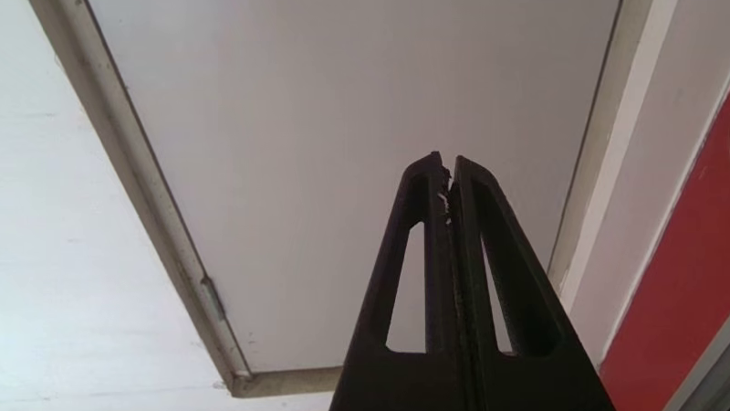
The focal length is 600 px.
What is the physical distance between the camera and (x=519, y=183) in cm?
74.2

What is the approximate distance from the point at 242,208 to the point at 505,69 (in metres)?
0.382

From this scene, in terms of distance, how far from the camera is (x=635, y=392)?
85.0 centimetres

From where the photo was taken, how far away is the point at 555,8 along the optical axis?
22.36 inches

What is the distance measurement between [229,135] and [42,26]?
21.4cm

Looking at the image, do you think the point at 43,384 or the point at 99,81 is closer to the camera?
the point at 99,81

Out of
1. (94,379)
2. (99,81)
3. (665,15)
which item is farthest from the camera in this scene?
(94,379)

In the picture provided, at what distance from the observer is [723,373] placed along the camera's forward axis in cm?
65.9

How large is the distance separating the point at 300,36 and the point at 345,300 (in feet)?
1.539

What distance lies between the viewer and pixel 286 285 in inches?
35.97

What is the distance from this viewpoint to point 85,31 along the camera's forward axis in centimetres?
59.7

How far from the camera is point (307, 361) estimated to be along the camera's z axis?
108.9 centimetres

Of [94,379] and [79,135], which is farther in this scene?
[94,379]

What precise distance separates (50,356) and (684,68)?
1.032 metres

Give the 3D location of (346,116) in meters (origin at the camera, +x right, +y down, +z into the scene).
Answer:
(-0.019, -0.100, 0.670)

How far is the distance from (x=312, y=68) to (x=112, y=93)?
221 mm

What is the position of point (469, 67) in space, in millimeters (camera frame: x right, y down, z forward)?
(112, -146, 619)

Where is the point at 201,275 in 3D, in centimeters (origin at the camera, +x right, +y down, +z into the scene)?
(-24.2, 10.4, 90.1)

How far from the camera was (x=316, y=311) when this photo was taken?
0.968 metres

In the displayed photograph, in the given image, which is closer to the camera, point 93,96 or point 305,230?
point 93,96

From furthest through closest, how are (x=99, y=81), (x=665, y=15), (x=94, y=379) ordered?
(x=94, y=379) > (x=99, y=81) > (x=665, y=15)

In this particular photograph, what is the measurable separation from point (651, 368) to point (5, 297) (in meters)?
0.930

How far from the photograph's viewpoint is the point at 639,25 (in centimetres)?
57.5
